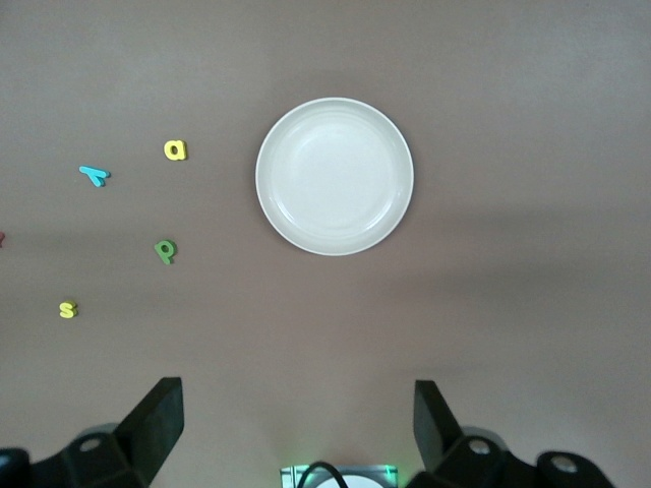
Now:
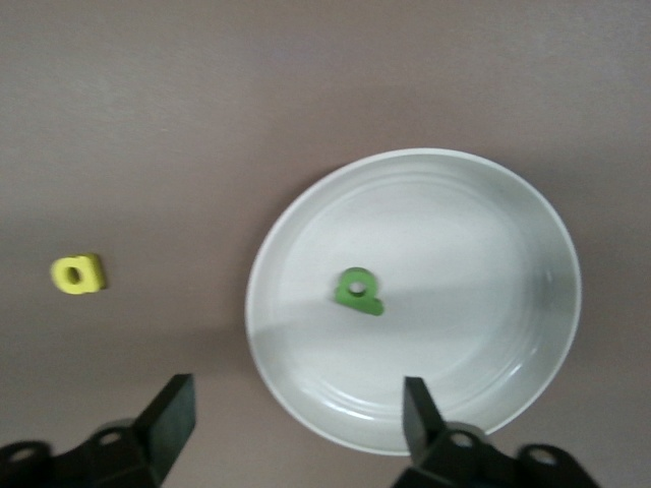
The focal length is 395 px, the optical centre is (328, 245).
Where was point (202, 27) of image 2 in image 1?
[246, 36]
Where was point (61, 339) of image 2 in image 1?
[162, 184]
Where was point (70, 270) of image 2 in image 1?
[172, 147]
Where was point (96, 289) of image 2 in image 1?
[183, 158]
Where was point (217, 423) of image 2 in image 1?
[235, 238]
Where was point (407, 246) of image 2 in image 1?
[335, 147]
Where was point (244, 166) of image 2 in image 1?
[260, 102]
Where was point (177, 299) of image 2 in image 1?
[222, 167]
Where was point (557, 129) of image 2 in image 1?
[408, 95]
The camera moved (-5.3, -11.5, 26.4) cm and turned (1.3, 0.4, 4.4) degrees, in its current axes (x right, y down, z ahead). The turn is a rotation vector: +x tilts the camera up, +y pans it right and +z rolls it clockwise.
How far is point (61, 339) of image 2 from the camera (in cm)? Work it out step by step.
In image 1: (162, 184)
Lens distortion: small
With the camera's turn undone = (162, 184) rotated by (-1.3, -0.4, -4.4) degrees = (155, 206)
Parallax in y = 206 - 339 = -133 px
Pixels from centre = 206 - 245 = -39 px
Depth = (focal length × move down - pixels from centre × move ahead) / parallax = (395 × (-11.5) - (-39) × 26.4) / (-133) = (-4542.5 - (-1029.6)) / (-133) = -3512.9 / (-133) = 26.4 cm
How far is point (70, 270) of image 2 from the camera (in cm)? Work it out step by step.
In image 1: (172, 147)
Lens distortion: small
With the camera's turn undone = (172, 147) rotated by (-1.3, -0.4, -4.4) degrees = (163, 168)
Parallax in y = 168 - 270 = -102 px
Pixels from centre = 168 - 245 = -77 px
Depth = (focal length × move down - pixels from centre × move ahead) / parallax = (395 × (-11.5) - (-77) × 26.4) / (-102) = (-4542.5 - (-2032.8)) / (-102) = -2509.7 / (-102) = 24.6 cm
